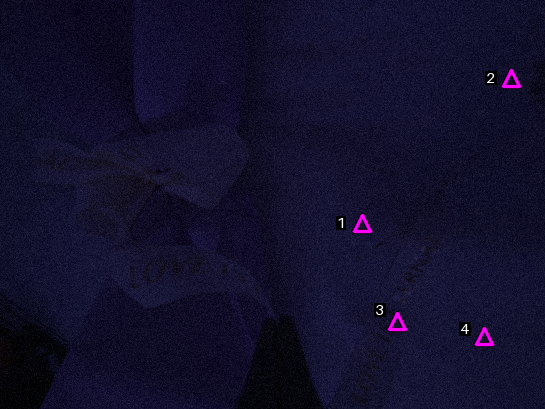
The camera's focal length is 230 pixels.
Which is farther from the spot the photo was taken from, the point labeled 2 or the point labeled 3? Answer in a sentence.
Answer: It would be the point labeled 3.
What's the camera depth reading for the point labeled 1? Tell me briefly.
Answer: About 0.157 metres.
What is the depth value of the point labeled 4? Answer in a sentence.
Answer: It's about 0.136 metres away.
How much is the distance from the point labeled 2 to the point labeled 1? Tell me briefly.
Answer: About 0.105 metres, straight-line.
